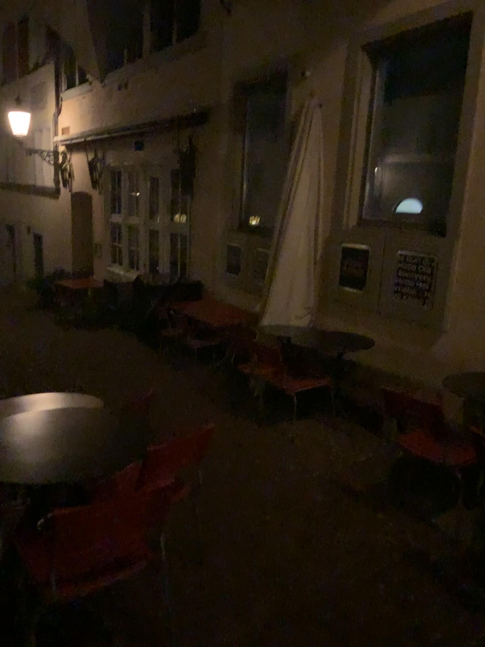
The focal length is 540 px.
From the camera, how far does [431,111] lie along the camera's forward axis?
4.36 metres

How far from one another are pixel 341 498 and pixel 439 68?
3.34m

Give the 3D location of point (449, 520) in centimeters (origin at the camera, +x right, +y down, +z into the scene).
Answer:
(115, 113, 298)

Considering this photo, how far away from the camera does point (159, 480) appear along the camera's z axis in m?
1.93

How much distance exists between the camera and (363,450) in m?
4.02

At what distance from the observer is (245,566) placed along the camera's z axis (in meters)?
2.66

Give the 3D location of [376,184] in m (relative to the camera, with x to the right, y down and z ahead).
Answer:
(1.24, -1.21, 4.93)

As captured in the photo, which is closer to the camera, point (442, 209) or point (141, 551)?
point (141, 551)

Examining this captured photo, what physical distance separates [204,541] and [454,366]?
2352 millimetres

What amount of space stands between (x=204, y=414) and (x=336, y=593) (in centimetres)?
240

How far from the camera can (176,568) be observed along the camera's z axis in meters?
2.63

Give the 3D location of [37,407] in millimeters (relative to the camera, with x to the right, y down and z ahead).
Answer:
(-1036, 460, 2736)

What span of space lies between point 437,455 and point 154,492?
1.62 meters

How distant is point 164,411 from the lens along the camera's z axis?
4.70 metres

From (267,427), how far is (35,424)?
2.40 meters

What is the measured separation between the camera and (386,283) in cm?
464

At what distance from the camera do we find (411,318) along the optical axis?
14.5 ft

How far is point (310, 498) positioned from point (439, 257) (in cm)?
208

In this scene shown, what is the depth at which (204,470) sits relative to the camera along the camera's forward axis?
3.73 meters
